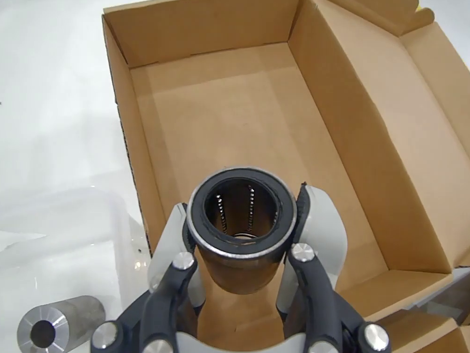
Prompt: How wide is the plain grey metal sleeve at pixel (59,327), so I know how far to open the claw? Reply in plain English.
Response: Width-wise, the plain grey metal sleeve at pixel (59,327) comes in at 3.7 centimeters.

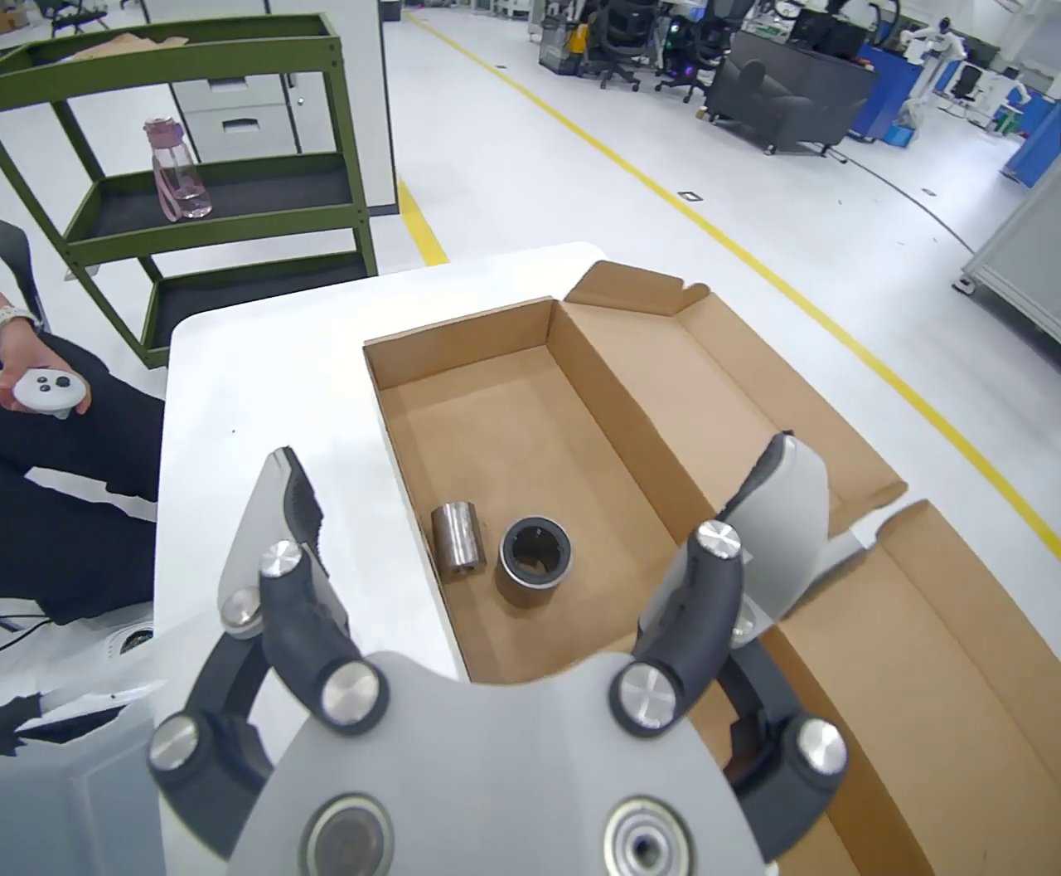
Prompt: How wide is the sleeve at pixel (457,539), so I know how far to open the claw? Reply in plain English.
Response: Width-wise, the sleeve at pixel (457,539) comes in at 3.7 centimeters.

